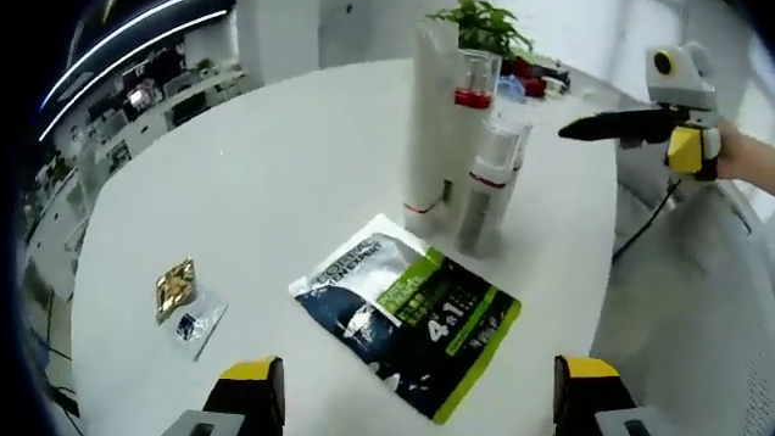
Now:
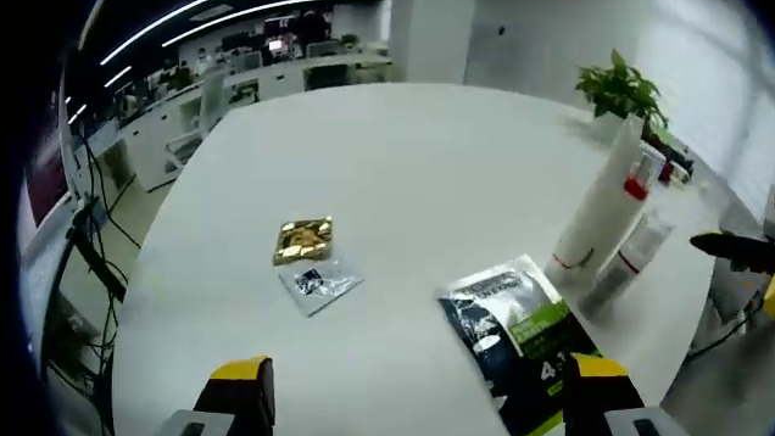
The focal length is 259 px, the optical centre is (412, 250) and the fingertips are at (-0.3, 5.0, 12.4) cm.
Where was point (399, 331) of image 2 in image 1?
[268, 344]
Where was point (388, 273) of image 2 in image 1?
[246, 290]
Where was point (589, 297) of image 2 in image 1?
[463, 234]
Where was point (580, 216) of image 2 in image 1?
[411, 151]
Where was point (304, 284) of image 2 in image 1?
[183, 331]
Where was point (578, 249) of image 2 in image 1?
[426, 186]
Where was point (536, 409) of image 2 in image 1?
[440, 376]
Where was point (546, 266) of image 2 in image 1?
[404, 219]
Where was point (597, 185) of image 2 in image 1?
[415, 108]
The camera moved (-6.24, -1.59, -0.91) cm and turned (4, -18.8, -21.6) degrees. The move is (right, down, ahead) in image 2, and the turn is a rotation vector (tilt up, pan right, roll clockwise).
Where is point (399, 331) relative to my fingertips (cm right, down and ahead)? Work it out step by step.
In image 1: (268, 344)
Lens distortion: too large to triangulate
Depth by eye ≈ 20.1 cm
Right of the camera ≈ -1.1 cm
Down from the camera ≈ 6.6 cm
From the fingertips = (right, down, depth) - fingertips = (-1.1, 6.6, 20.1) - (-0.3, 5.0, 12.4) = (-0.8, 1.6, 7.7) cm
Would the fingertips close on that exact spot? no
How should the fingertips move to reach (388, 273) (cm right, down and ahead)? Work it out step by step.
In image 1: (246, 290)
Lens distortion: too large to triangulate
Depth by eye ≈ 24.1 cm
Right of the camera = (x - centre x) * depth / focal length = (388 - 412) * 24.1 / 259 = -2.2 cm
Down from the camera = (y - centre y) * depth / focal length = (273 - 250) * 24.1 / 259 = 2.1 cm
From the fingertips = (right, down, depth) - fingertips = (-2.2, 2.1, 24.1) - (-0.3, 5.0, 12.4) = (-1.9, -2.9, 11.7) cm
Would the fingertips close on that exact spot? no
